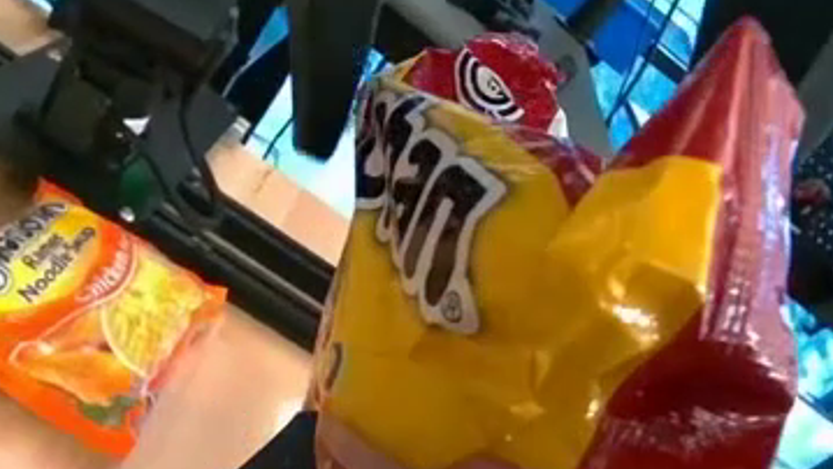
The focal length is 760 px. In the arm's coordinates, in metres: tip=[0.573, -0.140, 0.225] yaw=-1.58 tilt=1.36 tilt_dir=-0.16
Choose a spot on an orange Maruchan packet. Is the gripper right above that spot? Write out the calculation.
Orange Maruchan packet: at (66, 312)
Spot straight below the gripper: below the picture
Offset right in the picture ≈ -0.052 m
Offset up in the picture ≈ 0.201 m
Picture right, in the arm's axes = (cos(yaw), sin(yaw)) = (cos(-1.58), sin(-1.58)) = (-0.009, -1.000)
Picture up, in the arm's axes = (-sin(yaw), cos(yaw)) = (1.000, -0.009)
Move = offset right * picture right + offset up * picture up = -0.052 * (-0.009, -1.000) + 0.201 * (1.000, -0.009) = (0.201, 0.050) m
New position = tip + move = (0.573, -0.140) + (0.201, 0.050) = (0.774, -0.090) m
Length of the move = sqrt(0.201^2 + 0.050^2) = 0.207 m
Lined up (within 0.02 m)? 0.207 >= 0.02, so no
